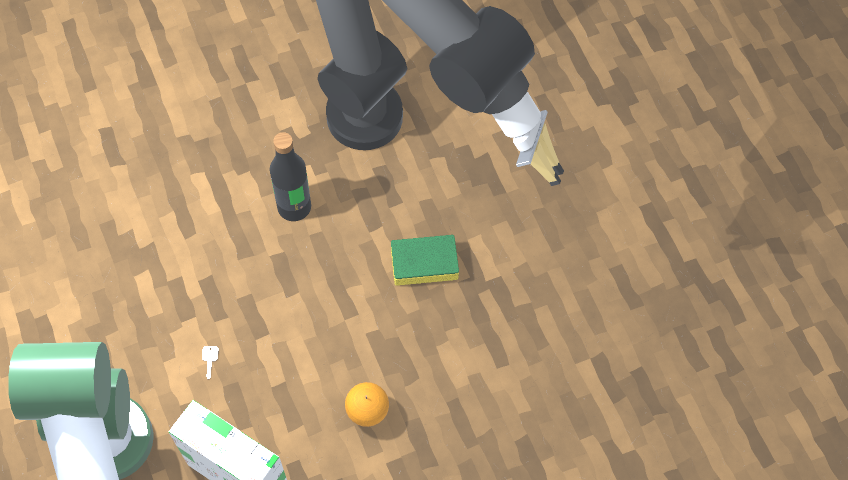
Looking at this photo, what's the depth of the key @ [209, 357], in m? Round it. Number only.

2.1

What distance is there between the key @ [209, 357] and the bottle @ [289, 180], in m? Round it. Number only.

0.3

Length of the straight line joining point [363, 67] and the sponge @ [424, 260], in m? Round it. Number only.

0.3

Work out how far point [576, 62] is from point [306, 234]. (Unit: m) Round it. Number only.

0.6

